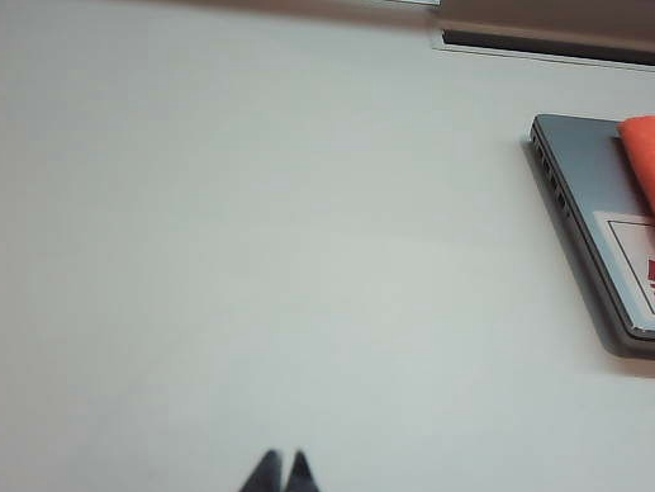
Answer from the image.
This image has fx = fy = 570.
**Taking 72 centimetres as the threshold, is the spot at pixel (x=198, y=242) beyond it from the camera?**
no

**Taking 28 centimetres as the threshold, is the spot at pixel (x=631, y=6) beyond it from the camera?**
yes

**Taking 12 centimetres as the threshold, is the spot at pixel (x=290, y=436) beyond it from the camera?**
yes

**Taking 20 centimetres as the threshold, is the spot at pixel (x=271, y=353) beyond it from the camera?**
yes

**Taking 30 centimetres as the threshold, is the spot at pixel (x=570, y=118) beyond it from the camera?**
yes

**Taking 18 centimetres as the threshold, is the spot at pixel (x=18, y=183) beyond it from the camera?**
yes

